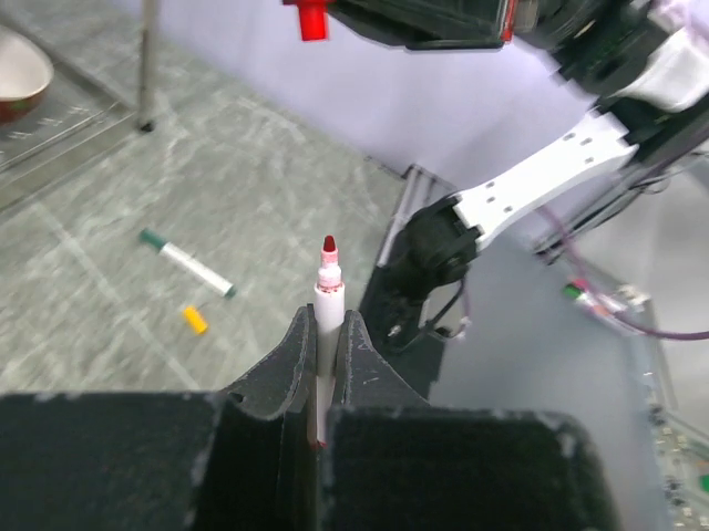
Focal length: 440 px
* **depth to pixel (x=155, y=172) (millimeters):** 542
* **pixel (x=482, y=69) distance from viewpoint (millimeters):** 662
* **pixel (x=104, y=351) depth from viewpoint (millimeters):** 397
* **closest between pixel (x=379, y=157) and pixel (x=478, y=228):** pixel (x=478, y=228)
